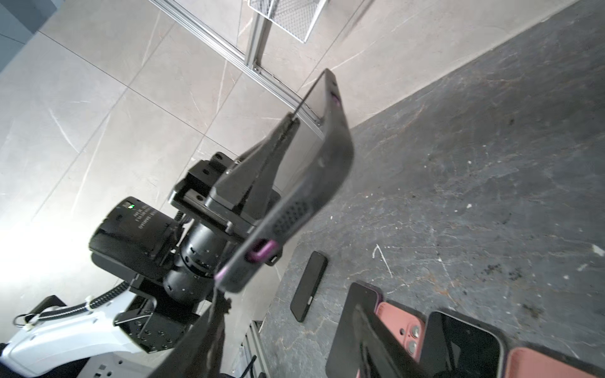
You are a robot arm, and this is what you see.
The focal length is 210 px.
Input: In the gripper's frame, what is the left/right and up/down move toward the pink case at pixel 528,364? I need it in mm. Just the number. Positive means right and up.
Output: [204, -116]
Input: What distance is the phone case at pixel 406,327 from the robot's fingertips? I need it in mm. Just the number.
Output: 47
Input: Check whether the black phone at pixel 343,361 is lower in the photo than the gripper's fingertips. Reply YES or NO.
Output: YES
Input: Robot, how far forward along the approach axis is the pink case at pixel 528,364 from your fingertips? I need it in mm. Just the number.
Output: 34
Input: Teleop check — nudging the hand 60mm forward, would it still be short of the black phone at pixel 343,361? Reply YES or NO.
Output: YES
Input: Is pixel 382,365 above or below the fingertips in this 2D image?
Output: below
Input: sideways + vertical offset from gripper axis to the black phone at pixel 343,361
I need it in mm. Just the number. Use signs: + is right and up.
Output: [88, -289]
